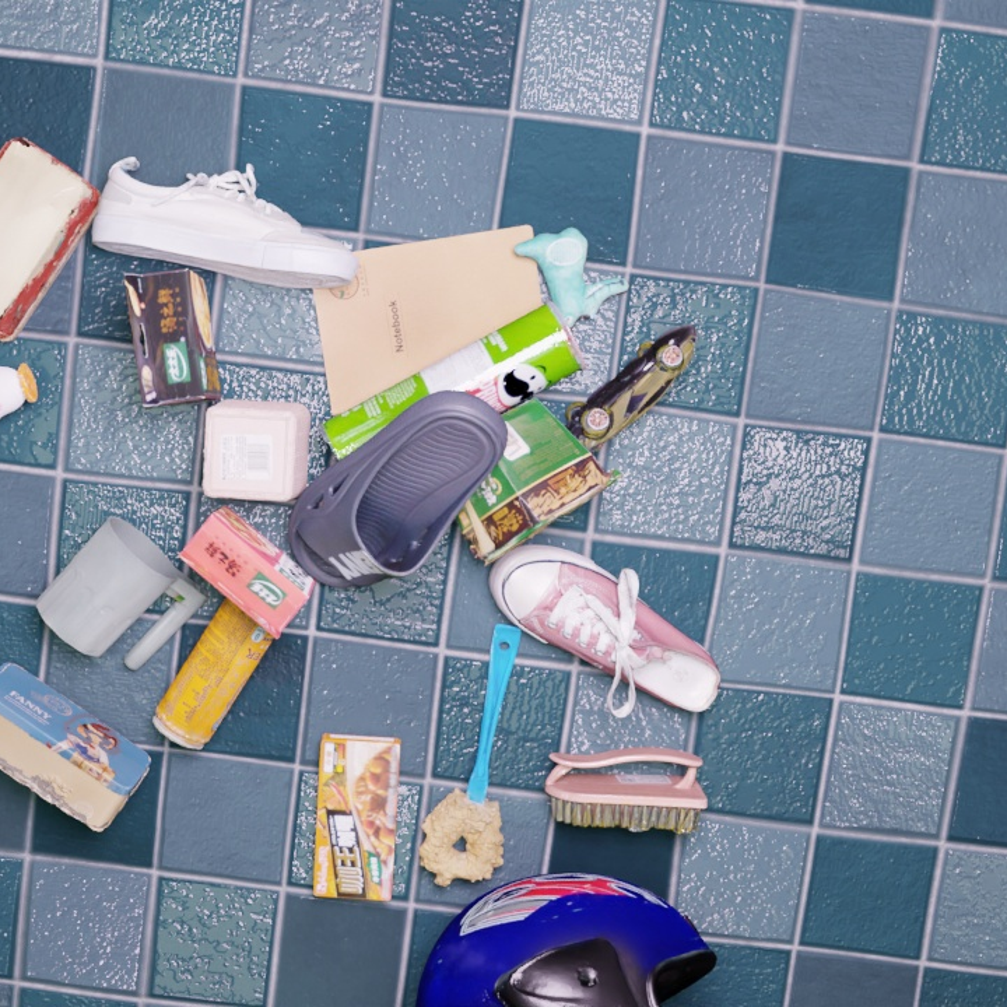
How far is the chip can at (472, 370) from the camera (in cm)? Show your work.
Edge pixels: (335, 456), (570, 333)
True size across the view: about 23.8 cm
Size in pixels = sqrt((570 - 335)^2 + (456 - 333)^2) = 265 px
Focal length: about 1280 px
Distance = focal length * true size / size in pixels = 1280 * 23.8 / 265 = 115.0 cm
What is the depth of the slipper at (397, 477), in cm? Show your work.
Edge pixels: (311, 577), (486, 402)
True size across the view: about 21.2 cm
Size in pixels = sqrt((486 - 311)^2 + (577 - 402)^2) = 247 px
Distance = focal length * true size / size in pixels = 1280 * 21.2 / 247 = 109.9 cm
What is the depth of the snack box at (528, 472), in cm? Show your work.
Edge pixels: (463, 535), (592, 452)
True size across the view: about 13.5 cm
Size in pixels = sqrt((592 - 463)^2 + (535 - 452)^2) = 153 px
Distance = focal length * true size / size in pixels = 1280 * 13.5 / 153 = 112.9 cm
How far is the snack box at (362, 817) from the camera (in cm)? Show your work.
Edge pixels: (360, 735), (352, 899)
True size across the view: about 15.6 cm
Size in pixels = sqrt((360 - 352)^2 + (899 - 735)^2) = 164 px
Distance = focal length * true size / size in pixels = 1280 * 15.6 / 164 = 121.8 cm
